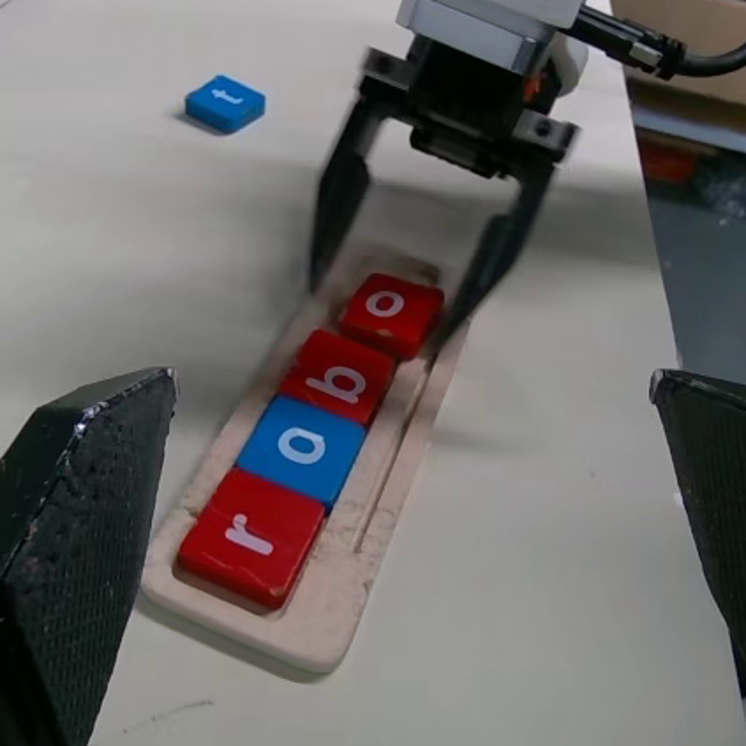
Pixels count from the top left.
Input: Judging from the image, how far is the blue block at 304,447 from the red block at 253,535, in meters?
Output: Estimated: 0.035 m.
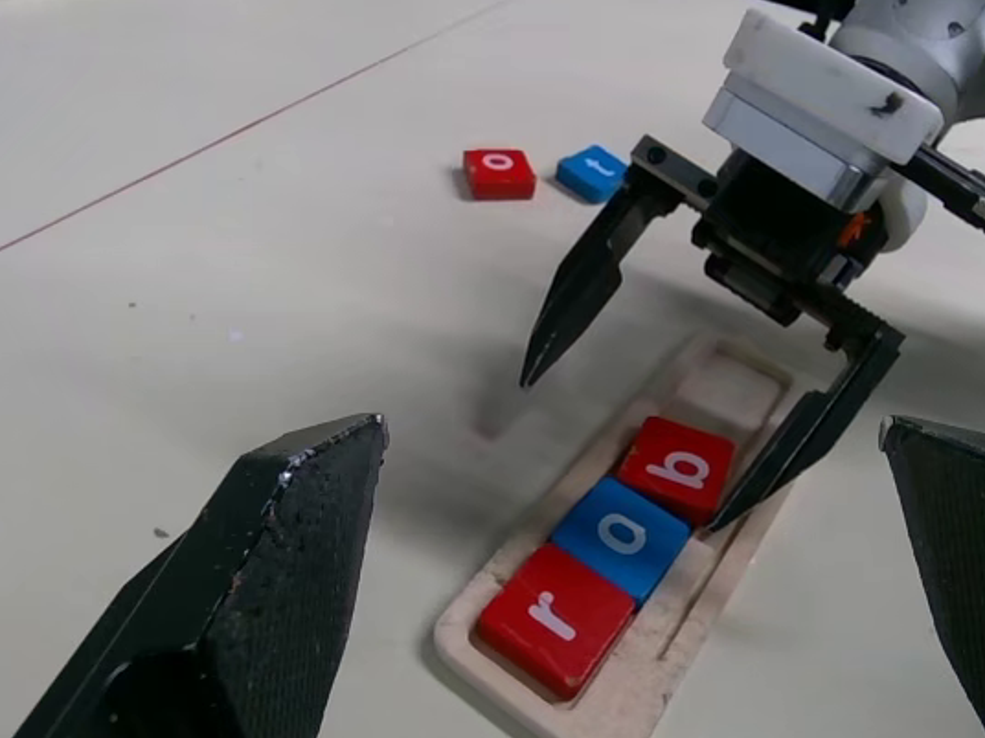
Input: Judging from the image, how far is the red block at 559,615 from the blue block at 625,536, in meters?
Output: Estimated: 0.035 m.
